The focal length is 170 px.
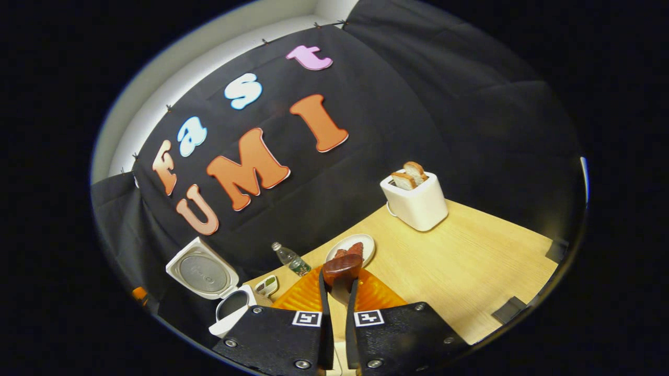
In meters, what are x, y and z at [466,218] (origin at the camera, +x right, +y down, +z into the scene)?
(0.363, 0.085, 0.364)

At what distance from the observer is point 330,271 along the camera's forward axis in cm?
10.6

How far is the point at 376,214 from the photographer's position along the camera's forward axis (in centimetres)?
73.8

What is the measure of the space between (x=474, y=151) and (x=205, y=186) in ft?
4.458

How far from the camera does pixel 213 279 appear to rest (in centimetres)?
37.3

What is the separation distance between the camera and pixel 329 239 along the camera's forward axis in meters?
0.819

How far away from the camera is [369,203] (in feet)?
2.630

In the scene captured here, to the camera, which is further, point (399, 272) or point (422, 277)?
point (399, 272)

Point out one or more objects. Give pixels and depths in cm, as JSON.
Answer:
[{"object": "toaster", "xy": [415, 200], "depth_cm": 40.3}, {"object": "plate", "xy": [369, 246], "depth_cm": 53.5}, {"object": "small bottle", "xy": [292, 259], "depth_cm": 48.1}, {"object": "wooden spoon", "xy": [342, 267], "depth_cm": 10.8}]

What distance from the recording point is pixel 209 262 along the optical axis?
1.234 ft

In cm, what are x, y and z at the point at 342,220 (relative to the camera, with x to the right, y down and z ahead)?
(2.4, 15.4, 80.1)

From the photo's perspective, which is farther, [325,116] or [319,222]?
[319,222]

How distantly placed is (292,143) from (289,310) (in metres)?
0.723

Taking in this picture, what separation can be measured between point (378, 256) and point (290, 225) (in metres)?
0.466

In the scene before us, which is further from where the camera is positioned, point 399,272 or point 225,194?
point 225,194

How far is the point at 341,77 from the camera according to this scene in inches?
25.36

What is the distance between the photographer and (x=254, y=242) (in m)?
0.774

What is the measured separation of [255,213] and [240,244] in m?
0.248
